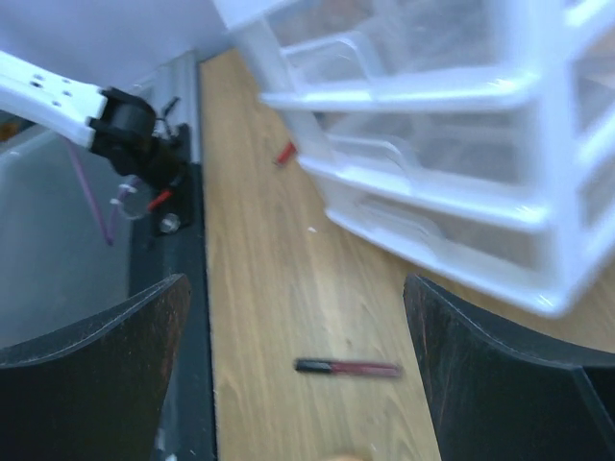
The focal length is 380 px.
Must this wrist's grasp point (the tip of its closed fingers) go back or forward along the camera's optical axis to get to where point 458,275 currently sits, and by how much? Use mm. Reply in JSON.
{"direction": "forward", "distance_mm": 131}

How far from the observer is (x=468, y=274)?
276 millimetres

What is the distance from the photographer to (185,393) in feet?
1.399

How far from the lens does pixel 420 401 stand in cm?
33.3

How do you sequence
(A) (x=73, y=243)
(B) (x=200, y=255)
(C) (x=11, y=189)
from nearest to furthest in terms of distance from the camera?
(B) (x=200, y=255) < (A) (x=73, y=243) < (C) (x=11, y=189)

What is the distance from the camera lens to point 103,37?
2.189 feet

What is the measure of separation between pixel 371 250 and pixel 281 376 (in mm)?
164

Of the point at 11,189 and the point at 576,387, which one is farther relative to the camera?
the point at 11,189

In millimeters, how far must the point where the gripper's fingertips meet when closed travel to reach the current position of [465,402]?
76

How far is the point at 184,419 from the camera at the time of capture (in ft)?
1.358

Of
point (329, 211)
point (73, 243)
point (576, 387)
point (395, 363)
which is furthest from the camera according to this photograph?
point (73, 243)

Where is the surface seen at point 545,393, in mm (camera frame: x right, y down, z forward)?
(38, 26, 60)

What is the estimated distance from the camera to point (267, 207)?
49.1 centimetres

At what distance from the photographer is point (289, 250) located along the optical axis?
17.80 inches

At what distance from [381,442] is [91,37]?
77.3 centimetres

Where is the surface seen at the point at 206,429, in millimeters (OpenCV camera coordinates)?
(-111, 211, 400)

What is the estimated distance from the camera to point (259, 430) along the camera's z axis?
1.238 feet

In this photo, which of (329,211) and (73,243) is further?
(73,243)

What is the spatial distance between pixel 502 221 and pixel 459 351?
0.416 feet

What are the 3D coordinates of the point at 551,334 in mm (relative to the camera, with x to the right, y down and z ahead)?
(205, 87, 317)

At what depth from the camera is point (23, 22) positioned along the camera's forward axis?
0.620m

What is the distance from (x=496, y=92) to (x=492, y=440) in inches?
5.39

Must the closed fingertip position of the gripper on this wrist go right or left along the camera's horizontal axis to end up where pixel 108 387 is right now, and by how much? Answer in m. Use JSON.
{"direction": "left", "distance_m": 0.043}

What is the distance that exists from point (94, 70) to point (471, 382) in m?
0.844

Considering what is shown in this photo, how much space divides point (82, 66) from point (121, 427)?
80.3 centimetres

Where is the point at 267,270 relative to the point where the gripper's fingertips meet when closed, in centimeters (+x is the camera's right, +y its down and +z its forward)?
(-4.5, 2.6, 30.3)

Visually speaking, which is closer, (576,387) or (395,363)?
(576,387)
